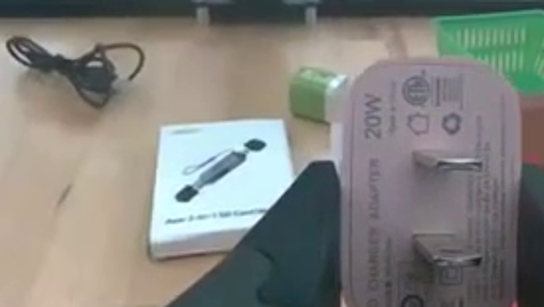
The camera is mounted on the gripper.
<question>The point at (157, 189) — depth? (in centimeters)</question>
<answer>It's roughly 40.4 cm from the lens.</answer>
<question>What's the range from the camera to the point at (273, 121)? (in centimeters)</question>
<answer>Close to 46.4 cm.</answer>
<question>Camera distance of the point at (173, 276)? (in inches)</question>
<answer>14.3 in, roughly.</answer>
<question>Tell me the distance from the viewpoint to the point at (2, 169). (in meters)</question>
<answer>About 0.451 m from the camera.</answer>
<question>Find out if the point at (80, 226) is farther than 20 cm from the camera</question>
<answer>Yep.</answer>
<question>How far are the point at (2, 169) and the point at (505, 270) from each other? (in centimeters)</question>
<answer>Estimated: 41.3 cm.</answer>
